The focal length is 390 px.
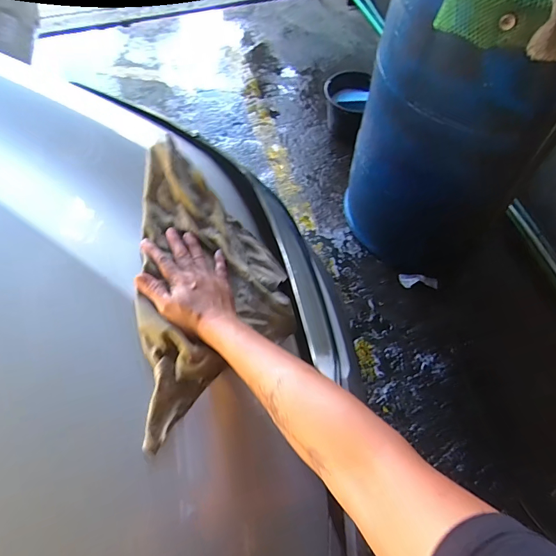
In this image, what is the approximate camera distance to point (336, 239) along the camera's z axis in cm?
161.0

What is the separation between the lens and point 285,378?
39.0 centimetres

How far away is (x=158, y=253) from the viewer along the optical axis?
562 millimetres

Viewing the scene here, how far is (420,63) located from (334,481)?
0.999 metres

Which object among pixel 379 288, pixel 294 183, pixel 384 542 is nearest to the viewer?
pixel 384 542

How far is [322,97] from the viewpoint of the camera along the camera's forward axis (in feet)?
6.762

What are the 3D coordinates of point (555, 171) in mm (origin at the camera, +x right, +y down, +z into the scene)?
(955, -364, 1375)

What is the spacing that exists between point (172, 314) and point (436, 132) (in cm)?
95.6

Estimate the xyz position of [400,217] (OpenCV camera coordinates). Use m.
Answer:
(0.450, -0.217, 1.456)

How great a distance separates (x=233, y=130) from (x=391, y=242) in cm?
96.9

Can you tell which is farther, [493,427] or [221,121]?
[221,121]

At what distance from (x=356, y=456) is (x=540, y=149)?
1.014 m

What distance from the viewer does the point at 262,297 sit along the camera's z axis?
589 mm

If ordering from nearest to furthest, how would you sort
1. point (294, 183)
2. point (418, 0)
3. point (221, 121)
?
point (418, 0)
point (294, 183)
point (221, 121)

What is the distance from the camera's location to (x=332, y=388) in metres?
0.379

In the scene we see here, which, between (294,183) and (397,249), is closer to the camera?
(397,249)

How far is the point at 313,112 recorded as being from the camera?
2.028m

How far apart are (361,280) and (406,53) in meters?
0.766

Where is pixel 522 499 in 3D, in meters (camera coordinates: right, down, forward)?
(0.792, 0.718, 1.230)

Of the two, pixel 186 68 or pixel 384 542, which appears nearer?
pixel 384 542

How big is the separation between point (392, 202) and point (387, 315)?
411mm

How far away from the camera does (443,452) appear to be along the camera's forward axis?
1226mm

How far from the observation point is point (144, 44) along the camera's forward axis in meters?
2.301
